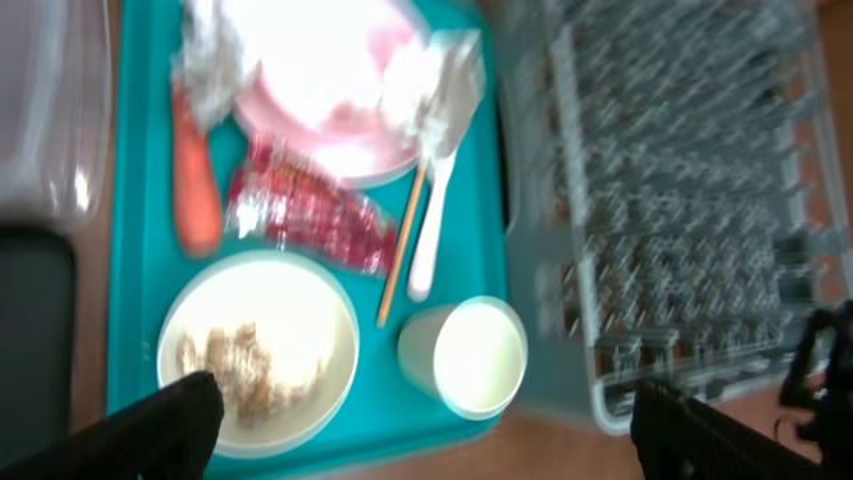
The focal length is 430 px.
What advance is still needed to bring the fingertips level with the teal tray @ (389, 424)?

176 mm

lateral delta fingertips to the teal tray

left: 30 mm

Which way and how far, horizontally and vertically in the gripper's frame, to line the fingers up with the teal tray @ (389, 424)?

left: 30 mm; down: 213 mm

